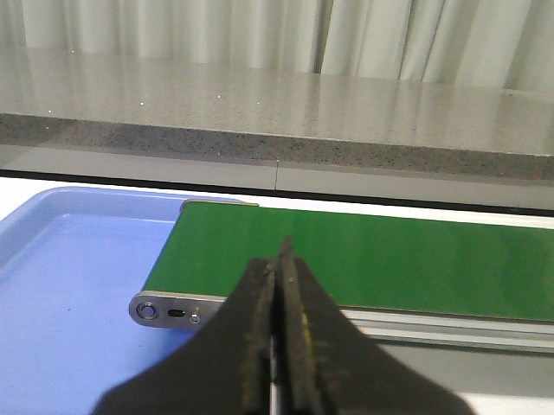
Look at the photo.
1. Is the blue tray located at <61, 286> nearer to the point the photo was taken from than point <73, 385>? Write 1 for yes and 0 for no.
0
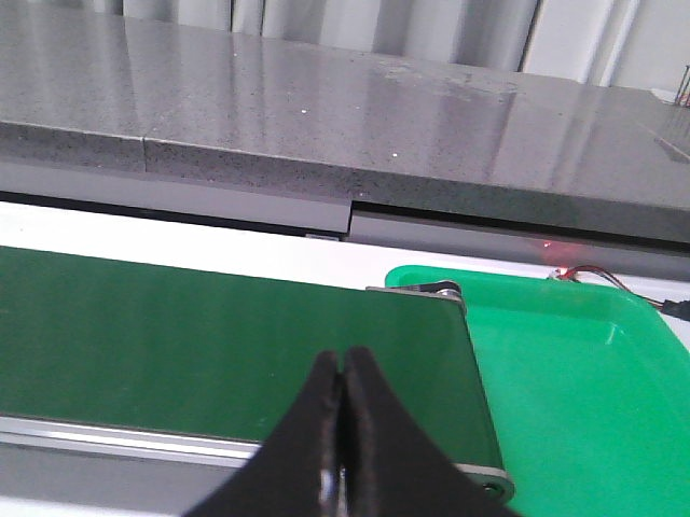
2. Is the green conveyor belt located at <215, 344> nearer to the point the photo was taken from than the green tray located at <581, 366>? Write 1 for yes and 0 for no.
1
